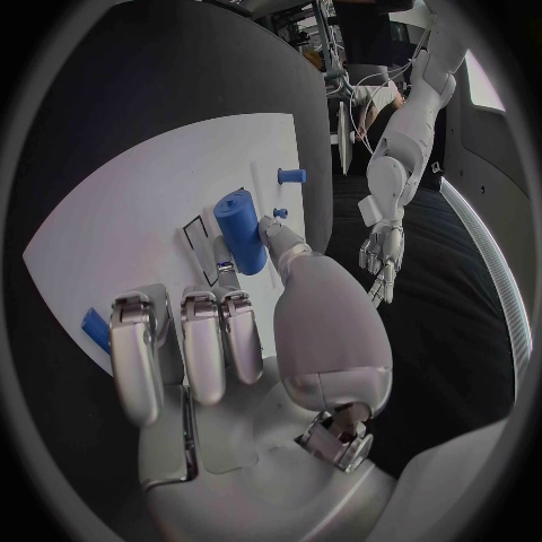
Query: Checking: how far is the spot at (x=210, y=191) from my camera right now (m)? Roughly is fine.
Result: 0.14 m
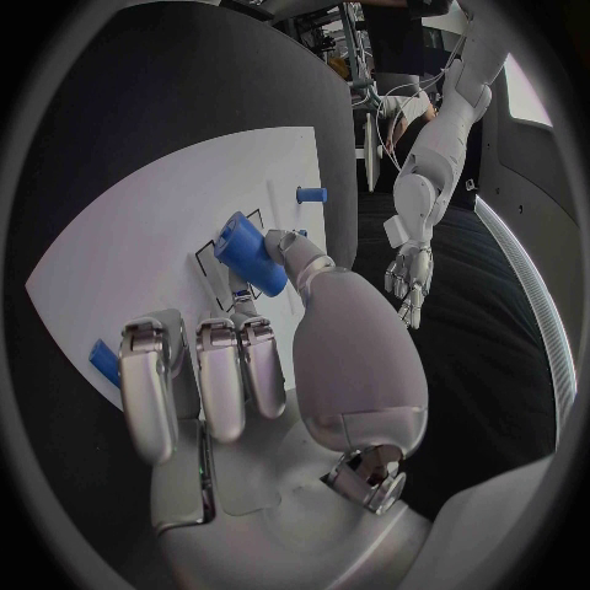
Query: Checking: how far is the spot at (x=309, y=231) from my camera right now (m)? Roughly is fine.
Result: 0.29 m
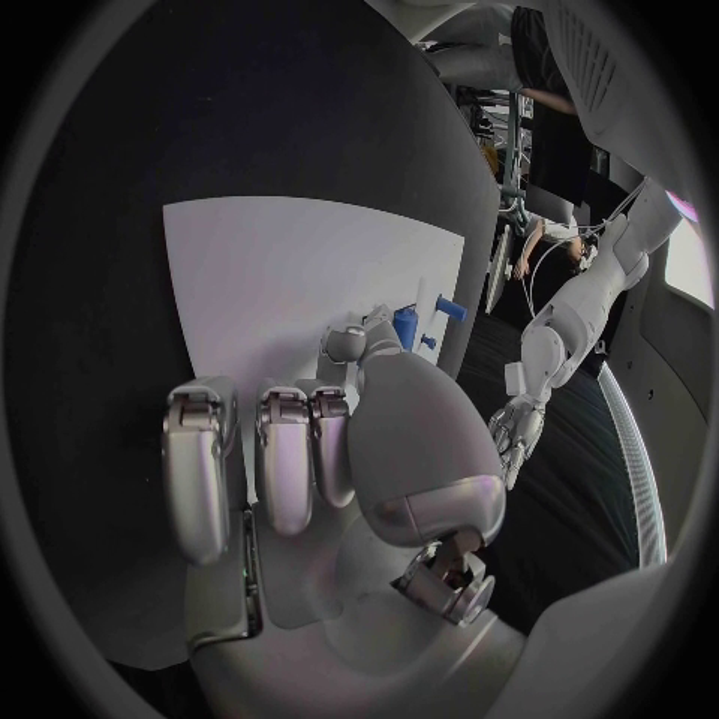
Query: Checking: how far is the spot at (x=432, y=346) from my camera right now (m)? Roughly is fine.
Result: 0.26 m
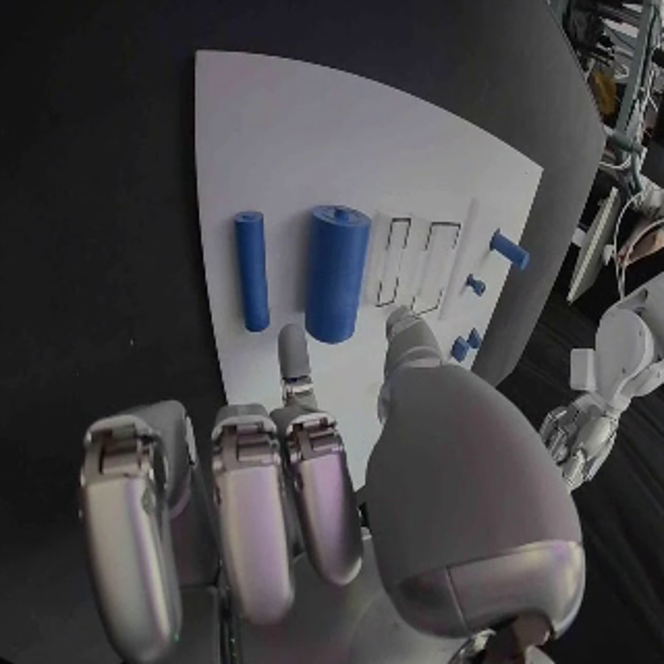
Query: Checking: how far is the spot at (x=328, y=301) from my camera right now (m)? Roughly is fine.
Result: 0.16 m
